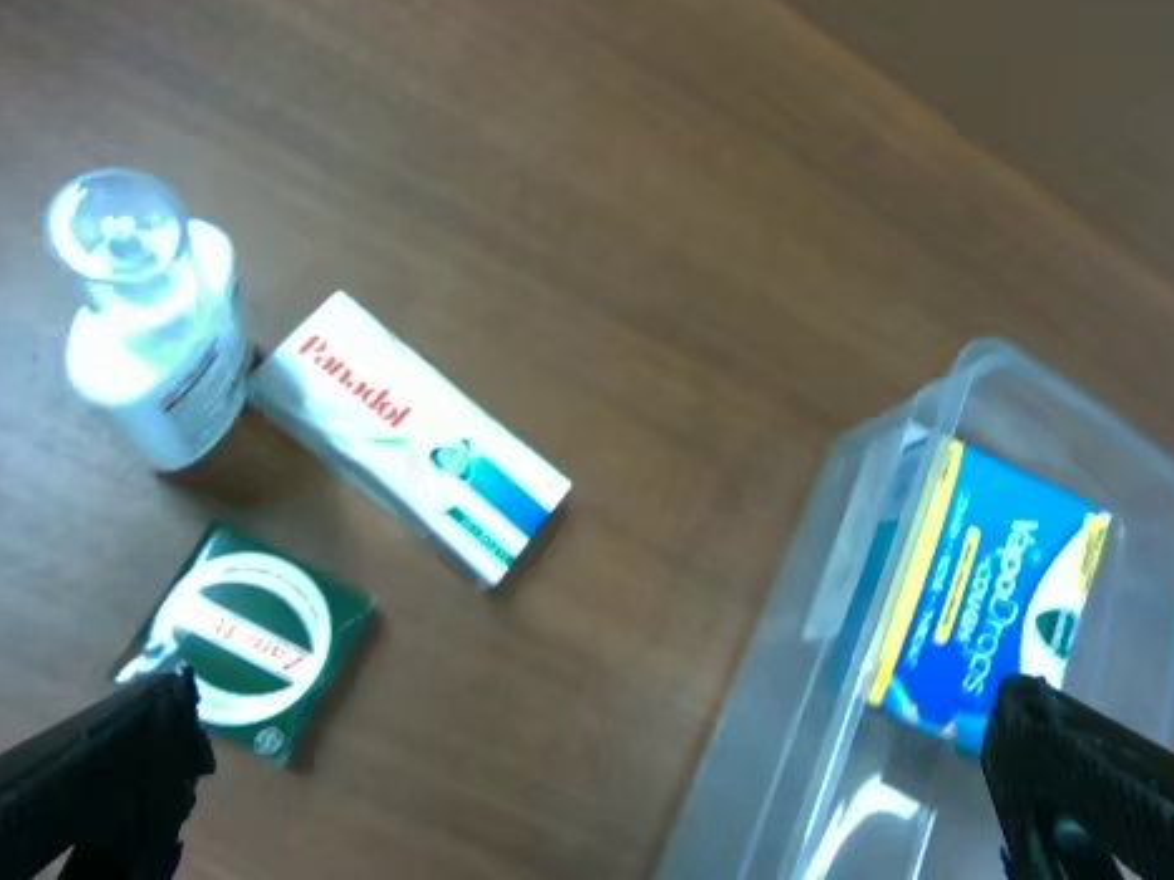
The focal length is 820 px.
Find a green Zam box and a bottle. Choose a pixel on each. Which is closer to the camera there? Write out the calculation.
Green Zam box: at (257, 619), depth ≈ 27.4 cm
Bottle: at (157, 350), depth ≈ 21.8 cm
Comparison: 21.8 < 27.4
Answer: bottle
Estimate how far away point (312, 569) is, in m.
0.29
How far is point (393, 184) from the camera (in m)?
0.36
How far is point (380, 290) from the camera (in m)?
0.35
